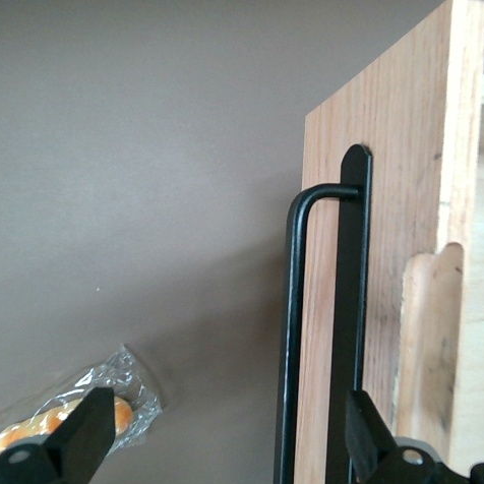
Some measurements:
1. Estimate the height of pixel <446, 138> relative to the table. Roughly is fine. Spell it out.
Twelve inches.
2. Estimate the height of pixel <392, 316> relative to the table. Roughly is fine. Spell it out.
Eleven inches.
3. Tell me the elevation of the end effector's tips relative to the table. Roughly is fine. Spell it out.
Ten inches.
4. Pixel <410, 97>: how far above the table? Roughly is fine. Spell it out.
Eleven inches.
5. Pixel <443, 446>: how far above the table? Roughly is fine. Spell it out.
Twelve inches.
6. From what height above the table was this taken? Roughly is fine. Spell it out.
Sixteen inches.
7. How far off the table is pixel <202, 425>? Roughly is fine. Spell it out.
Zero inches.
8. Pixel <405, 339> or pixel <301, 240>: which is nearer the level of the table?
Pixel <301, 240>.
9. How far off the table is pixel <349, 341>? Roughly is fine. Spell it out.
Ten inches.
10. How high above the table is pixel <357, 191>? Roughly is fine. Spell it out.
Ten inches.
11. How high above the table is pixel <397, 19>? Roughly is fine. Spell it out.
Zero inches.
